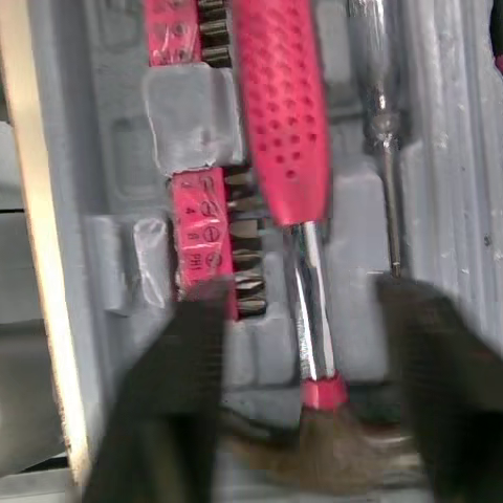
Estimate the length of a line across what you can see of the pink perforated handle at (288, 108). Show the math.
Actual span ~ 2.3 cm
Edge pixels: (246, 114), (323, 105)
Span in pixels = sqrt((323 - 246)**2 + (114 - 105)**2) = 78 px
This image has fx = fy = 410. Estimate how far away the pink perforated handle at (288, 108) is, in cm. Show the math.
Distance = focal length * actual span / span in pixels = 410 * 2.3 / 78 = 12.1 cm
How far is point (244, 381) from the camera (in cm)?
12.9
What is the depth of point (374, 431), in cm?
12.3
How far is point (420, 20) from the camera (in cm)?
11.5
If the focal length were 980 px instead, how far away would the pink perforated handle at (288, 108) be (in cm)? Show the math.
Distance = focal length * actual span / span in pixels = 980 * 2.3 / 78 = 28.9 cm
